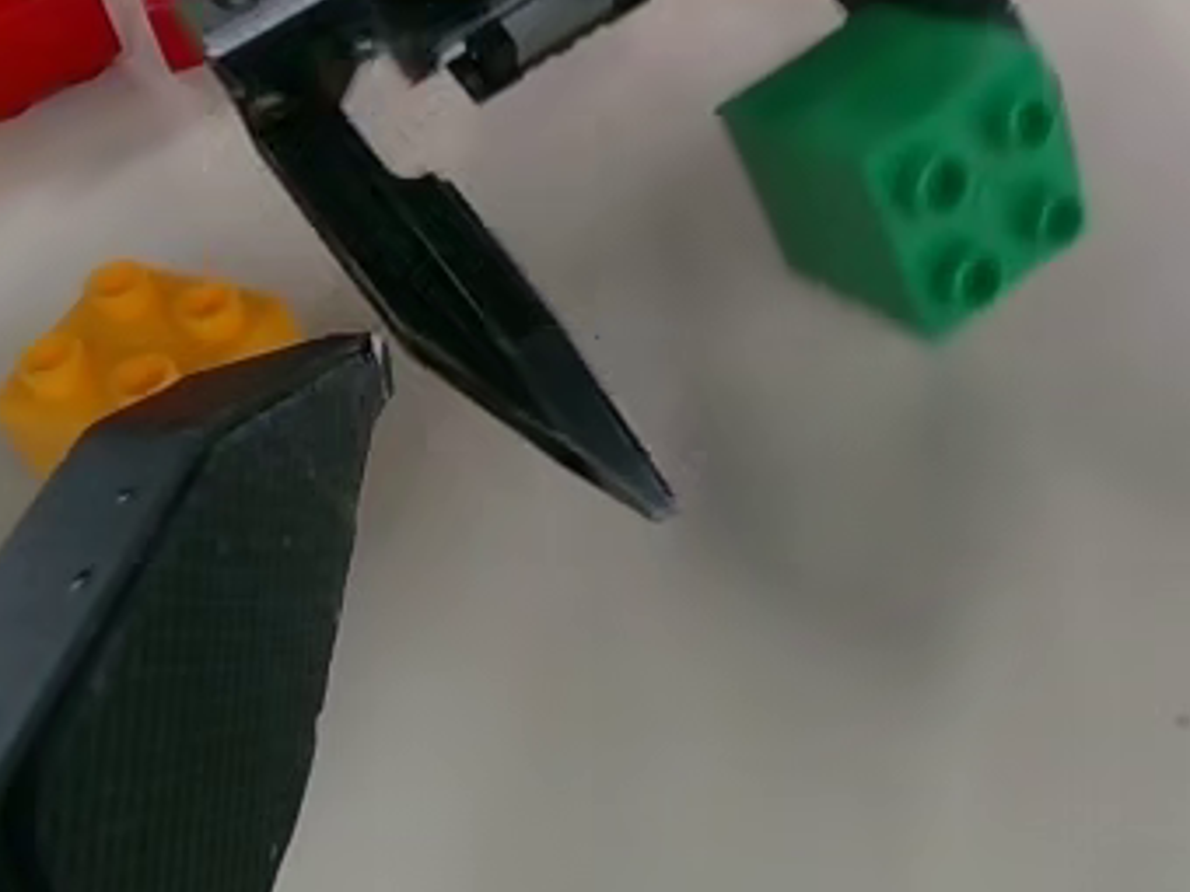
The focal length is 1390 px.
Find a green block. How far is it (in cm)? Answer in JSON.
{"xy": [908, 159], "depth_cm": 17.8}
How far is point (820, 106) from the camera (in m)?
0.189
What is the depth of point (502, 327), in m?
0.173
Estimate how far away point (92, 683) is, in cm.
6.0
